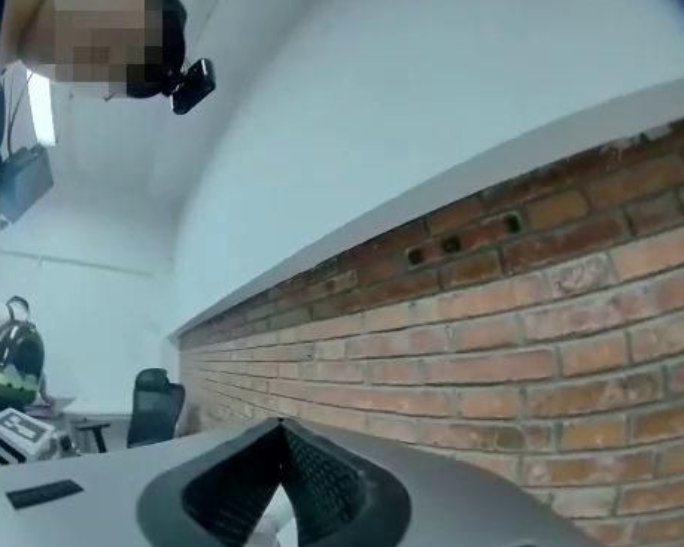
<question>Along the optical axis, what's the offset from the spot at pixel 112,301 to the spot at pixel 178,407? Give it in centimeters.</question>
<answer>around -44.5 cm</answer>
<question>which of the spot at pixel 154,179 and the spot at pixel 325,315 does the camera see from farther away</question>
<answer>the spot at pixel 154,179</answer>
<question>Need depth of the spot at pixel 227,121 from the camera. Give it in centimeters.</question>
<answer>around 141.5 cm</answer>
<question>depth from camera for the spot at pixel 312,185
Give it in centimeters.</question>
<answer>around 54.3 cm</answer>
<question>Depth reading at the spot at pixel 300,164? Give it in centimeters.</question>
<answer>around 60.1 cm</answer>
